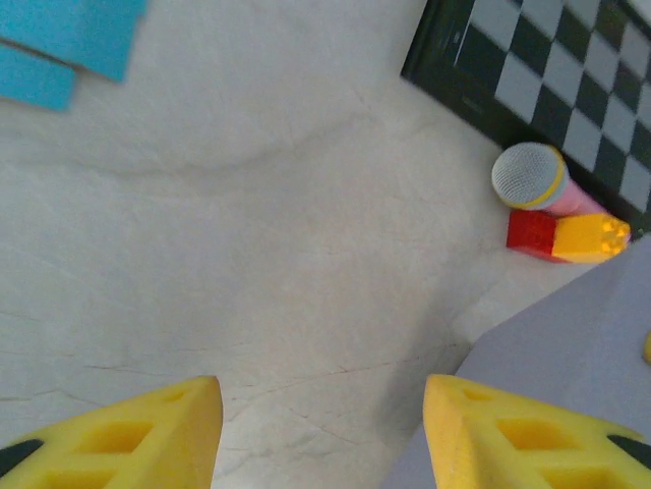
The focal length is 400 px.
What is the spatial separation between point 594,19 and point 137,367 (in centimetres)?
44.6

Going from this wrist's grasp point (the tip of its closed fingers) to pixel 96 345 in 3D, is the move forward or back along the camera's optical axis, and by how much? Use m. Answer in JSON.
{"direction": "forward", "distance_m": 0.118}

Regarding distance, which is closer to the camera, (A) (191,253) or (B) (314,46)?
(A) (191,253)

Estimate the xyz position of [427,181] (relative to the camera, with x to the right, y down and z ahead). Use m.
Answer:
(0.084, -0.049, 0.309)

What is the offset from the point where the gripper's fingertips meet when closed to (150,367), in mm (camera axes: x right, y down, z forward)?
(-95, 32, 128)

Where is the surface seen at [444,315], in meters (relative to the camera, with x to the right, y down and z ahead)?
(0.096, 0.054, 0.308)

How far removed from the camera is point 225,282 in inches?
9.49

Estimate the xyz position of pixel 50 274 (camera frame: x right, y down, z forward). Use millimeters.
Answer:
(-139, 15, 204)

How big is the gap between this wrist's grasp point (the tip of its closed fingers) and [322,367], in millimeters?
177

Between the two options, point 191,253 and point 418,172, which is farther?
point 418,172

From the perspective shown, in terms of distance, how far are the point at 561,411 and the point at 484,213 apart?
28.3 centimetres

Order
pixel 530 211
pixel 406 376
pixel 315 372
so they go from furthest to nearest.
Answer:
pixel 530 211 → pixel 406 376 → pixel 315 372

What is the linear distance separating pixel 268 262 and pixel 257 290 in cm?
1.9

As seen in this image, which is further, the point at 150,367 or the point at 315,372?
the point at 315,372

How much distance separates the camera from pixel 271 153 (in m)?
0.258

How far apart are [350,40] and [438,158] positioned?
0.111 metres

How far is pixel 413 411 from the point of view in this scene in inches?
11.45

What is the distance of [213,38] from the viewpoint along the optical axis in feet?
0.810

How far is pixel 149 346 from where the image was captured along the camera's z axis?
0.727ft

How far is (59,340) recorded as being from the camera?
0.670 feet

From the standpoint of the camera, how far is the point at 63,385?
204mm

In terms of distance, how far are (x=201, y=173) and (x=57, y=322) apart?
11.1 centimetres

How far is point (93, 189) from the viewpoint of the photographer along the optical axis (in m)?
0.215

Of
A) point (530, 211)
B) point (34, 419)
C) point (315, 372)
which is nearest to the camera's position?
point (34, 419)

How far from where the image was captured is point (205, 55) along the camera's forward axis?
24.4 cm

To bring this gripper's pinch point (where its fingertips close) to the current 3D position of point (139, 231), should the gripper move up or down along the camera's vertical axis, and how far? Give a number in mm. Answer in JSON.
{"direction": "up", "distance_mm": 43}

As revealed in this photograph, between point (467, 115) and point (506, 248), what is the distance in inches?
4.55
